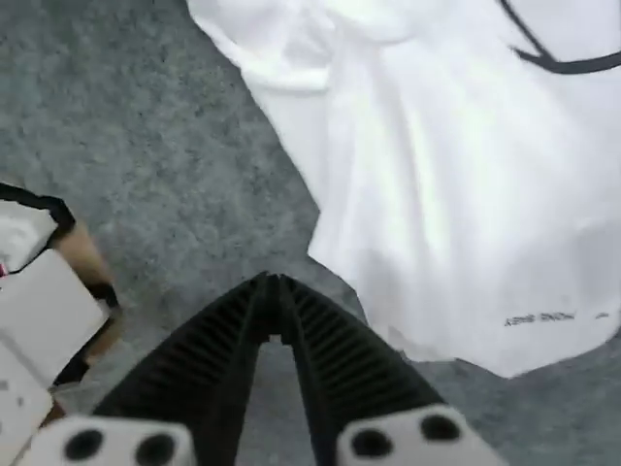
depth of the white shirt seen at (437, 175)
Measure in centimeters.
Answer: 17.2
Looking at this photo, what's the depth of the spot at pixel (54, 224) (centimeters)?
Answer: 21.2
Ranking the spot at pixel (82, 264) and the spot at pixel (341, 318) by distance from the camera, which comes out farther?
Answer: spot at pixel (82, 264)
Compute the depth of the spot at pixel (373, 267) in camera coordinates. Measure in centimeters.
Answer: 19.6
Seen from the camera, which is farther off, the spot at pixel (28, 149) or the spot at pixel (376, 366)?
Answer: spot at pixel (28, 149)
If you stretched a string from the spot at pixel (619, 103) straight to the white shirt seen at (437, 175), how long would it be (centimeters)?
Answer: 6.4
what is distance of the spot at pixel (619, 103) to the camera
Measure in centimeters.
Answer: 15.0
